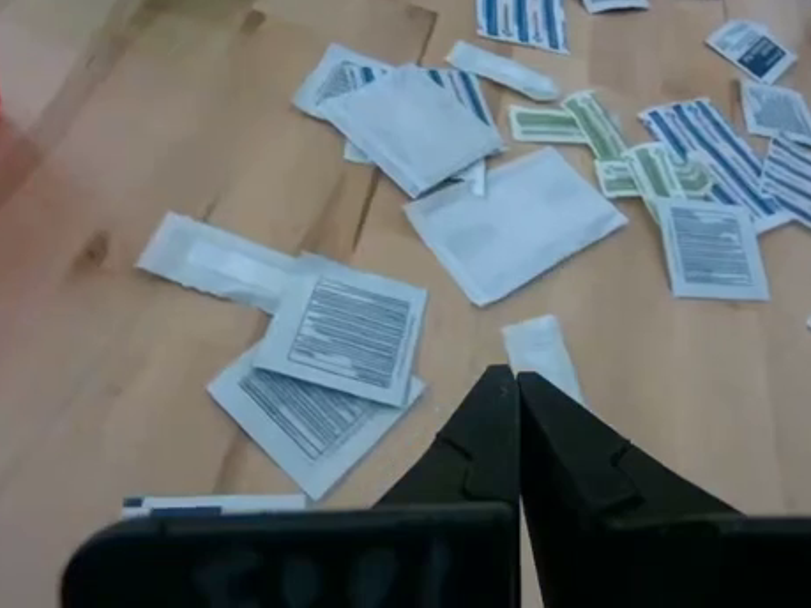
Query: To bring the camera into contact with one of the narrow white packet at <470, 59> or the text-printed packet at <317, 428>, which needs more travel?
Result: The narrow white packet
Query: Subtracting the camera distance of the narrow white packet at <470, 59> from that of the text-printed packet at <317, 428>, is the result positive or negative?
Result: Negative
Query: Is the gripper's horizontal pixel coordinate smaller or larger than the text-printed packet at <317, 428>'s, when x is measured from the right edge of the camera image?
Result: Smaller
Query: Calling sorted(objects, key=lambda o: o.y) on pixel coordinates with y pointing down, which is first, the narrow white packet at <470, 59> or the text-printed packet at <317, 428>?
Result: The narrow white packet
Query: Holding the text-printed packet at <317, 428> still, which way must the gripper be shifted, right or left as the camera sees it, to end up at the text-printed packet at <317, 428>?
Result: Left
